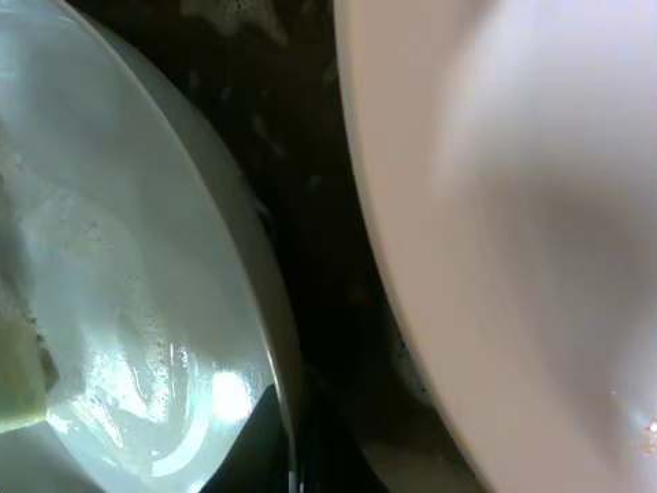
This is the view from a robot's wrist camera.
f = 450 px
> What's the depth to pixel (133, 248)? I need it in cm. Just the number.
11.9
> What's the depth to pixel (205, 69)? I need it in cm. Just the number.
9.2
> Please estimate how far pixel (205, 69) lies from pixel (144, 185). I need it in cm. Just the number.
3.6
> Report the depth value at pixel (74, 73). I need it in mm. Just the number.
110
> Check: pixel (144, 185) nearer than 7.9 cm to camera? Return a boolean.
False
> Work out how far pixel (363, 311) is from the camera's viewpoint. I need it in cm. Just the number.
8.7
